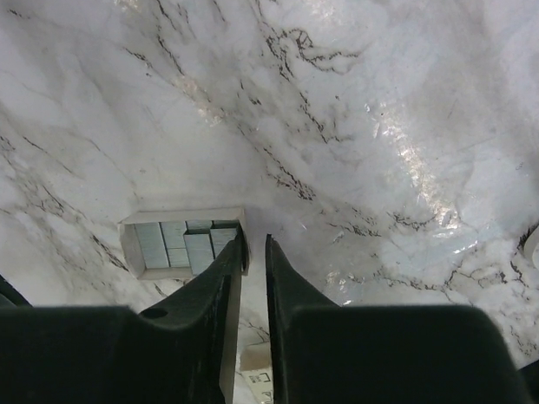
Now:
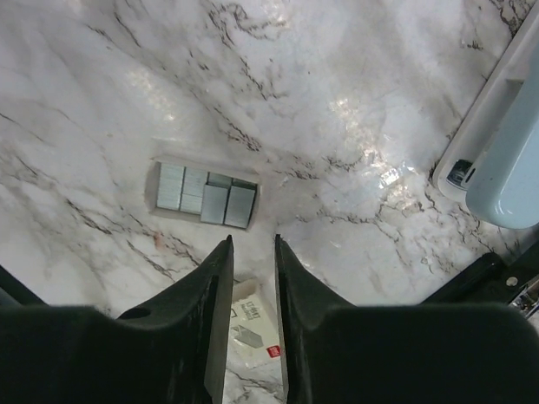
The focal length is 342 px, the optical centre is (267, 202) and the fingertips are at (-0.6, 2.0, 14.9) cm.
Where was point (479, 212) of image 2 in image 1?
out of view
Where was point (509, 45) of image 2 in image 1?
out of view
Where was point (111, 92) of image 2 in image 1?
[148, 124]
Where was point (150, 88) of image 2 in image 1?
[192, 122]
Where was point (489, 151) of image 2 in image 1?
out of view
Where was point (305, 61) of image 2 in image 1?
[379, 101]
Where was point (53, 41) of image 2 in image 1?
[88, 65]
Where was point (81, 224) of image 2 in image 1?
[106, 261]
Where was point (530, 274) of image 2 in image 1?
out of view
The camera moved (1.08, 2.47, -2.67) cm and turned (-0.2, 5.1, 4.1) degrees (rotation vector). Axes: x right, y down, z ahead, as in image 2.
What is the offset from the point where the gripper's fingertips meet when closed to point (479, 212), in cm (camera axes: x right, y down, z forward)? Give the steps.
Same point in image 1: out of view, so can't triangulate
Depth ≈ 14.7 cm
Right of the camera = (x − centre x) × depth ÷ focal length = (479 − 267) × 14.7 ÷ 342 = 9.1 cm
Down from the camera = (y − centre y) × depth ÷ focal length = (212 − 202) × 14.7 ÷ 342 = 0.4 cm
Offset = (right, down, depth) − fingertips = (9.1, 0.4, 14.7) − (-0.6, 2.0, 14.9) = (9.7, -1.6, -0.2) cm
Between the fingers? no
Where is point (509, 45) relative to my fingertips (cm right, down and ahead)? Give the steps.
Same point in image 1: out of view, so can't triangulate
Depth ≈ 16.2 cm
Right of the camera ≈ 11.6 cm
Down from the camera ≈ -7.5 cm
Offset = (right, down, depth) − fingertips = (11.6, -7.5, 16.2) − (-0.6, 2.0, 14.9) = (12.2, -9.5, 1.3) cm
Between the fingers? no
